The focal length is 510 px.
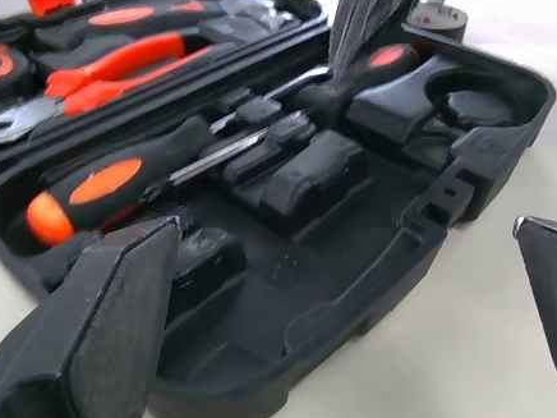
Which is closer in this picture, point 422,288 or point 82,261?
point 82,261

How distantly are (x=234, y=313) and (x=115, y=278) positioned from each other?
102 mm

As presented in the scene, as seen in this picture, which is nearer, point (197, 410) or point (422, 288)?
point (197, 410)

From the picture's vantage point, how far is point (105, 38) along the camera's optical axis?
11.71 inches

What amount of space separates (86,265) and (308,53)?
0.767 feet

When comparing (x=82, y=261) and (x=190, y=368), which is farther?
(x=190, y=368)

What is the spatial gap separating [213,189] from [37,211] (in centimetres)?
6.8

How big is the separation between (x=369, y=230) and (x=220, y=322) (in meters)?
0.070

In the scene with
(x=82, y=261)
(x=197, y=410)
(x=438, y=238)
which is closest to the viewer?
(x=82, y=261)

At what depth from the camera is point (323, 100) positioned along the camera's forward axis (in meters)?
0.242

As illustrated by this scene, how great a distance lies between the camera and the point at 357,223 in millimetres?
203

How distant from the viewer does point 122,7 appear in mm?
334

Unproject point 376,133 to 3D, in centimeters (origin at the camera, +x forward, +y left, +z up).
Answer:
(23.3, -4.6, 3.5)

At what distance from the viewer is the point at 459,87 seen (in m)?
0.260

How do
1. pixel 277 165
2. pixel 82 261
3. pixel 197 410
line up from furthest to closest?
pixel 277 165, pixel 197 410, pixel 82 261

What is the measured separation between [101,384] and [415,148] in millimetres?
185

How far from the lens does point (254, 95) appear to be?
0.861ft

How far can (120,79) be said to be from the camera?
0.270m

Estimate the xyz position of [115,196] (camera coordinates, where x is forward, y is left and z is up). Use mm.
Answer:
(194, 62, 5)

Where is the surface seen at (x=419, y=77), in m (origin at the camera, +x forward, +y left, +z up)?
(0.252, -0.072, 0.068)

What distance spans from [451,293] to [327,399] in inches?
2.37

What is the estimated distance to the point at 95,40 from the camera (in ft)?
0.971

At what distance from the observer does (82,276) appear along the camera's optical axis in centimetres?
7.3
